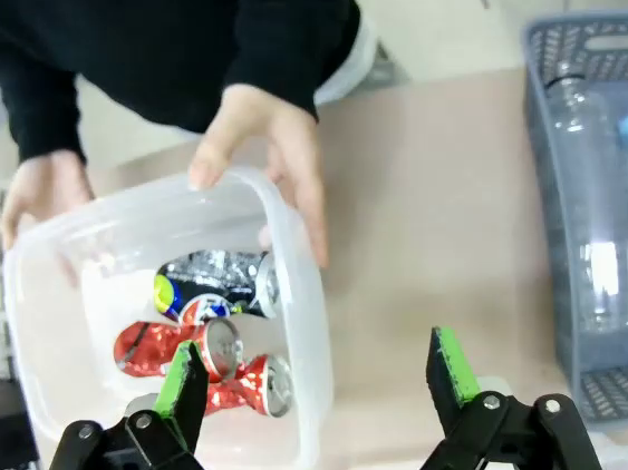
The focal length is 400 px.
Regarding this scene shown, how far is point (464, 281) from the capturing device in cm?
37.4

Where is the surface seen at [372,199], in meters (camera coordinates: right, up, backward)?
(0.060, 0.036, -0.414)

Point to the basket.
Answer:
(544, 139)

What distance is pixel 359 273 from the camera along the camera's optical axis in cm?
41.3

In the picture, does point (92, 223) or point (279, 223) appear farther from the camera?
point (92, 223)

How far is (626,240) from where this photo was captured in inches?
12.35

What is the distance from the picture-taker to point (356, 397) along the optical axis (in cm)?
40.2

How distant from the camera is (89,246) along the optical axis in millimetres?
359

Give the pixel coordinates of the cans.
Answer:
[222, 350]

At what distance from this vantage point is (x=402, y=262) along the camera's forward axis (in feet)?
1.307

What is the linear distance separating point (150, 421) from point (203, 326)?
8.15 inches

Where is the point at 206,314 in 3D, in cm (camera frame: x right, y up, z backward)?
(-8.4, -6.2, -30.6)

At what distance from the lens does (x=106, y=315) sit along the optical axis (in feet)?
1.261

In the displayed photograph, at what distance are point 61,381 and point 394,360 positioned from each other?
0.350 m

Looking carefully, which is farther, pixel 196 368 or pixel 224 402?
pixel 224 402

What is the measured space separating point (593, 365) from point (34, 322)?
564 mm

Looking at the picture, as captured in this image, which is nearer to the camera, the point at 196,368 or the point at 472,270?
the point at 196,368

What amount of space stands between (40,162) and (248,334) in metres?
0.306

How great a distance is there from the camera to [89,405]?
0.362 metres
